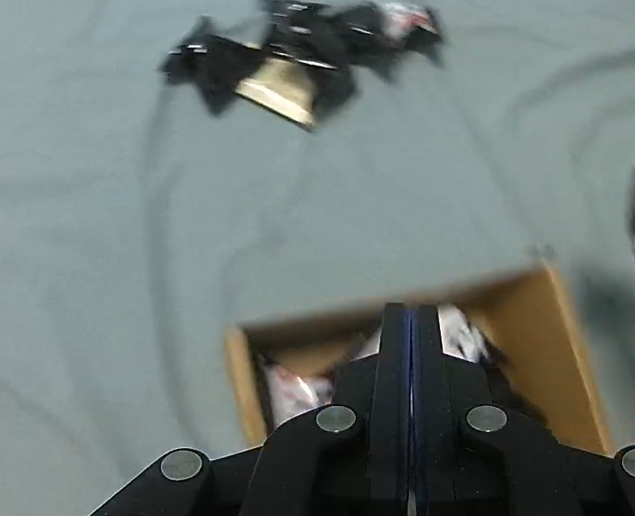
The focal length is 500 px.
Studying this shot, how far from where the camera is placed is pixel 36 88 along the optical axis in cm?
32.0

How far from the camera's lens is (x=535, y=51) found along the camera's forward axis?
38.8 centimetres

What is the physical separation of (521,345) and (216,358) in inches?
7.04

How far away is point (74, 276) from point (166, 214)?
0.07 m

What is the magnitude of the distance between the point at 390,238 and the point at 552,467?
260 millimetres

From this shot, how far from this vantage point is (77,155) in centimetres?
30.8

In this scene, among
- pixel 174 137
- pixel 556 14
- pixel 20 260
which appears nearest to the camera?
pixel 20 260

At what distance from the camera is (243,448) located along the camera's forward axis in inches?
10.47

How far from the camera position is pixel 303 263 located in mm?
306

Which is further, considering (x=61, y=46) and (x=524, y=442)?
(x=61, y=46)

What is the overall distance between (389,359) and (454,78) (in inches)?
12.86

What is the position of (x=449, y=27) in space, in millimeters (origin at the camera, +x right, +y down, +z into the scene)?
(109, -197, 384)

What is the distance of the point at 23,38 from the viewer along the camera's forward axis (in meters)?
0.33

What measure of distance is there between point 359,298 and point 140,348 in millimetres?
135

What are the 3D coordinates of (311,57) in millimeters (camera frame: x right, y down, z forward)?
(-7, -131, 312)

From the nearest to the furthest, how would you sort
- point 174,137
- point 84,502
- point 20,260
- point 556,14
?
point 84,502
point 20,260
point 174,137
point 556,14

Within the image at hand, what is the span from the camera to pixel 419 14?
0.34 m

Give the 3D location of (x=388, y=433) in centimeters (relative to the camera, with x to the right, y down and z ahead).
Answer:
(1.1, 2.9, 7.9)

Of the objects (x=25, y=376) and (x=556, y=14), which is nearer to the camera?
(x=25, y=376)

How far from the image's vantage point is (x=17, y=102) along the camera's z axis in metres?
0.32

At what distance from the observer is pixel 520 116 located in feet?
1.19

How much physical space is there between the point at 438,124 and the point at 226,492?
325 millimetres

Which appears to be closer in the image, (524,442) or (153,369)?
(524,442)
